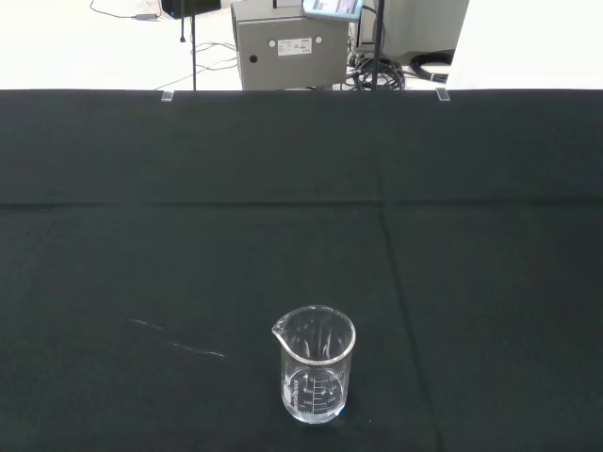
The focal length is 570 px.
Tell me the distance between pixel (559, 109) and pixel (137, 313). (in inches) The distance is about 31.2 inches.
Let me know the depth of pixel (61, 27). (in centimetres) 281.3 centimetres.
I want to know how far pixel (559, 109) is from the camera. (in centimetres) 101.4 centimetres.
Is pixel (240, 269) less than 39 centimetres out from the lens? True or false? false
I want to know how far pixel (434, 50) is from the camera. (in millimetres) 2615 millimetres.
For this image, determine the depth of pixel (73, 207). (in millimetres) Roughly 776 millimetres.
